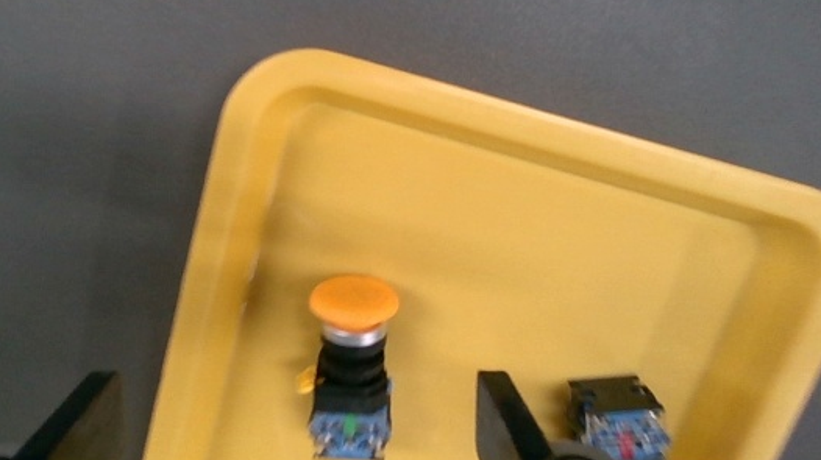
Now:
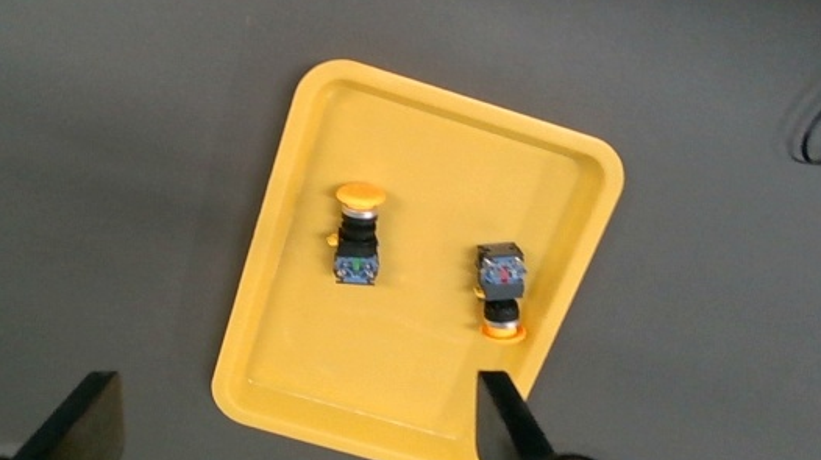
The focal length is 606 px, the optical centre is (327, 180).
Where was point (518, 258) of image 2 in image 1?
[653, 412]
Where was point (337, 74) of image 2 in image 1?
[303, 76]
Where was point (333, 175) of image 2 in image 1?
[304, 260]
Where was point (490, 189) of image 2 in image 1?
[591, 281]
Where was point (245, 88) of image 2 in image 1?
[146, 109]
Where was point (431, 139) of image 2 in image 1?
[480, 194]
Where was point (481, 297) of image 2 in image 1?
out of view
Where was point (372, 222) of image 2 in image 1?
[375, 349]
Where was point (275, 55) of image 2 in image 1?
[194, 50]
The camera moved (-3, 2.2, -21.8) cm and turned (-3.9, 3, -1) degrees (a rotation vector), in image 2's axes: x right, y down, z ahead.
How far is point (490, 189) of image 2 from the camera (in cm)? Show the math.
Same point in image 1: (591, 281)
Lens distortion: small
Without the rotation = (591, 281) rotated by (3.9, -3, 1) degrees = (550, 242)
Parallax in x = 550 - 490 = 60 px
Pixels from centre = 550 - 327 = 223 px
Depth = (focal length × move right - pixels from centre × move ahead) / parallax = (606 × (-3) - 223 × (-21.8)) / 60 = (-1818 - (-4861.4)) / 60 = 3043.4 / 60 = 50.7 cm
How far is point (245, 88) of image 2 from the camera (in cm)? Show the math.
Same point in image 1: (146, 109)
Lens distortion: small
Without the rotation = (146, 109) rotated by (3.9, -3, 1) degrees = (110, 62)
Parallax in x = 110 - 245 = -135 px
Pixels from centre = 110 - 327 = -217 px
Depth = (focal length × move right - pixels from centre × move ahead) / parallax = (606 × (-3) - (-217) × (-21.8)) / (-135) = (-1818 - 4730.6) / (-135) = -6548.6 / (-135) = 48.5 cm
